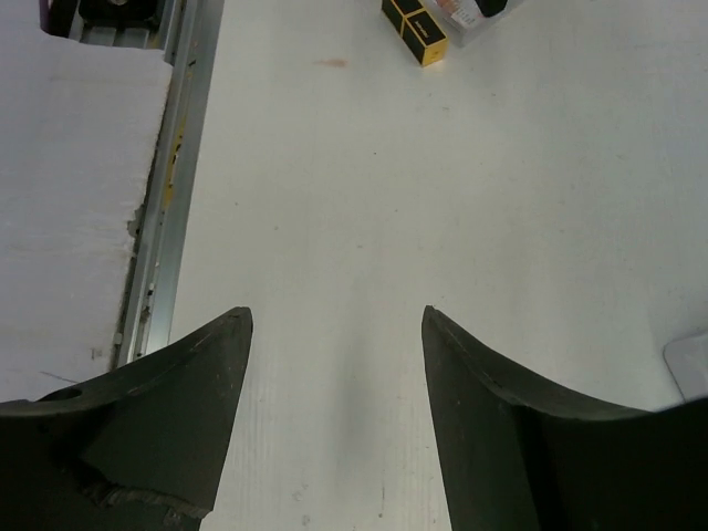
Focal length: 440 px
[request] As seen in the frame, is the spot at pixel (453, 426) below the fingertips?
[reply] yes
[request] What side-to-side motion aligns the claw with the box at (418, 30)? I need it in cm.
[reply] 5.9 to the right
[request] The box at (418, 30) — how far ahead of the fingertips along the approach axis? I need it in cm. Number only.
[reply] 30.7
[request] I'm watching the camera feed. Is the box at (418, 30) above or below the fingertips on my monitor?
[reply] above
